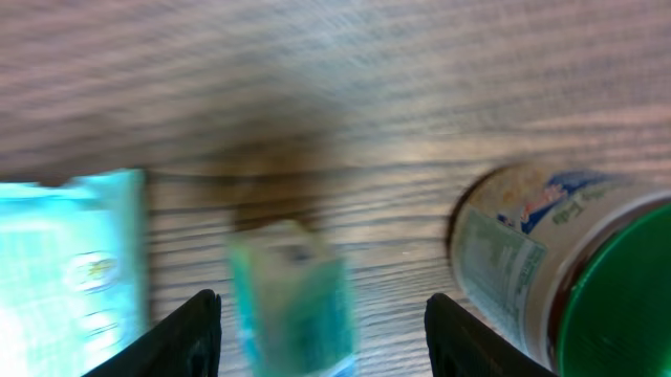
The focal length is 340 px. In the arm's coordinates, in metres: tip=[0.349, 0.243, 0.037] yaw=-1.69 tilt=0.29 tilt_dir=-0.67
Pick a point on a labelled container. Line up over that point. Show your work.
Labelled container: at (560, 229)
Going straight down, the gripper lands at: (329, 304)
Offset right in the image ~ 0.061 m
Offset up in the image ~ 0.024 m
Image right, in the arm's axes = (cos(yaw), sin(yaw)) = (cos(-1.69), sin(-1.69)) = (-0.119, -0.993)
Image up, in the arm's axes = (-sin(yaw), cos(yaw)) = (0.993, -0.119)
Move = offset right * image right + offset up * image up = 0.061 * (-0.119, -0.993) + 0.024 * (0.993, -0.119) = (0.017, -0.063) m
Goal = tip + move = (0.349, 0.243) + (0.017, -0.063) = (0.366, 0.180) m
Distance to move = sqrt(0.017**2 + (-0.063)**2) = 0.065 m
Already lined up (within 0.02 m)? 0.065 >= 0.02, so no
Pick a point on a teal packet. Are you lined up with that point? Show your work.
Teal packet: at (73, 270)
Going straight down, the gripper lands at: (329, 304)
Offset right in the image ~ -0.074 m
Offset up in the image ~ 0.009 m
Image right, in the arm's axes = (cos(yaw), sin(yaw)) = (cos(-1.69), sin(-1.69)) = (-0.119, -0.993)
Image up, in the arm's axes = (-sin(yaw), cos(yaw)) = (0.993, -0.119)
Move = offset right * image right + offset up * image up = -0.074 * (-0.119, -0.993) + 0.009 * (0.993, -0.119) = (0.018, 0.072) m
Goal = tip + move = (0.349, 0.243) + (0.018, 0.072) = (0.367, 0.315) m
Distance to move = sqrt(0.018**2 + 0.072**2) = 0.074 m
Lined up (within 0.02 m)? 0.074 >= 0.02, so no
